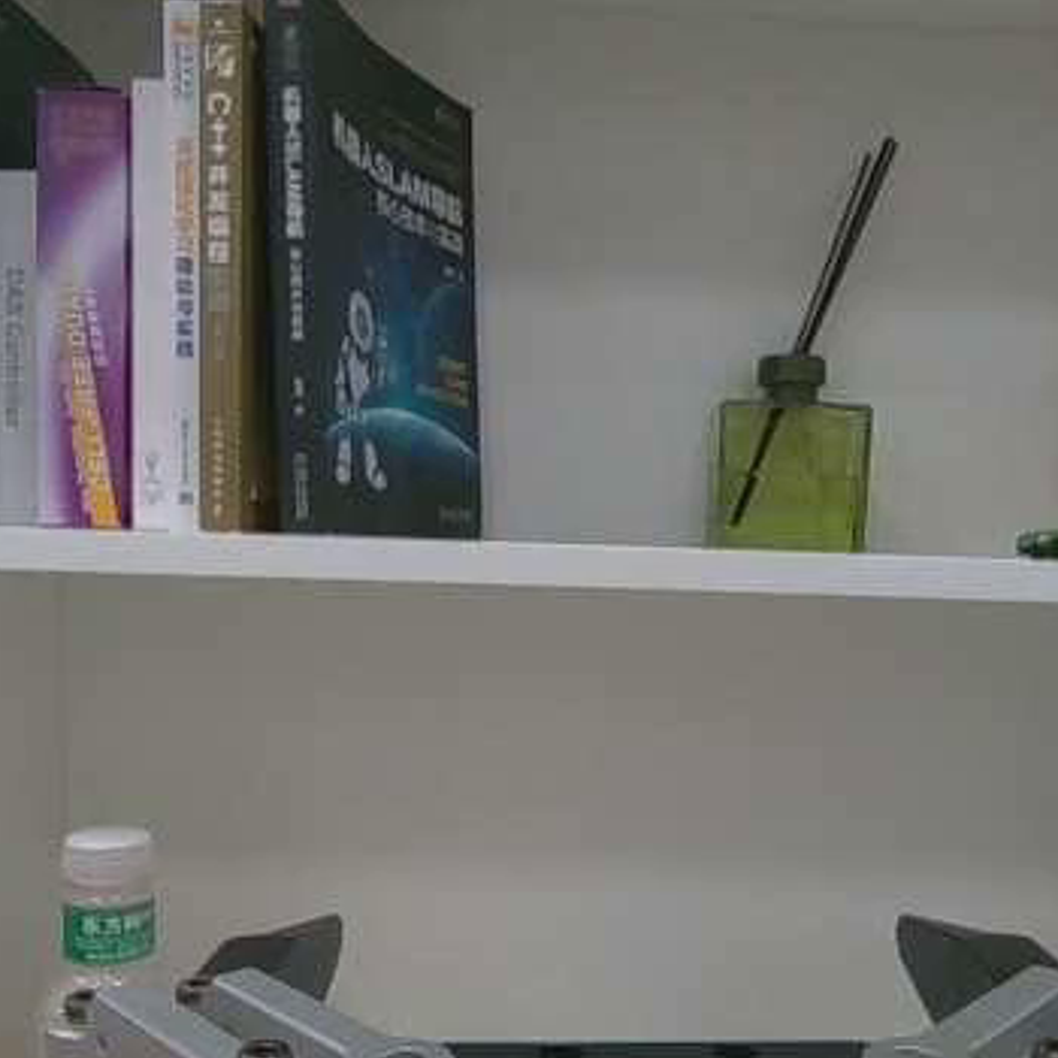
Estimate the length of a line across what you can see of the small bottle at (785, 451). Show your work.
Physical span ~ 9.2 cm
Endpoints: (713, 447), (867, 456)
Apparent span = sqrt((867 - 713)**2 + (456 - 447)**2) = 154 px
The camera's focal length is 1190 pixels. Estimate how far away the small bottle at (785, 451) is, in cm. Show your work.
Distance = focal length * physical span / apparent span = 1190 * 9.2 / 154 = 71.1 cm
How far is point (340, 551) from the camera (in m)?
0.505
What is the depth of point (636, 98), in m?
0.713
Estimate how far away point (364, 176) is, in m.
0.593
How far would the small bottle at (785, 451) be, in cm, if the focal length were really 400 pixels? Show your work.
Distance = focal length * physical span / apparent span = 400 * 9.2 / 154 = 23.9 cm
